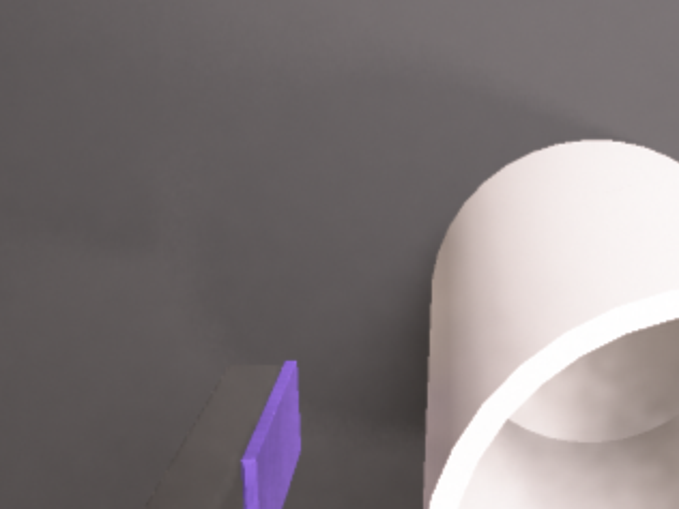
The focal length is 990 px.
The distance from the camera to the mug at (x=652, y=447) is twenty centimetres.
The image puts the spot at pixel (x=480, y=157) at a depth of twenty centimetres.
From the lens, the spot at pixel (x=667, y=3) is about nineteen centimetres away.
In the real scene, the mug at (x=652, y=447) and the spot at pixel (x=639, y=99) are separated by seven centimetres, point to point.
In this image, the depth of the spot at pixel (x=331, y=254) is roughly twenty-one centimetres.
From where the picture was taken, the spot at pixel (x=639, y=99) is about twenty centimetres away.
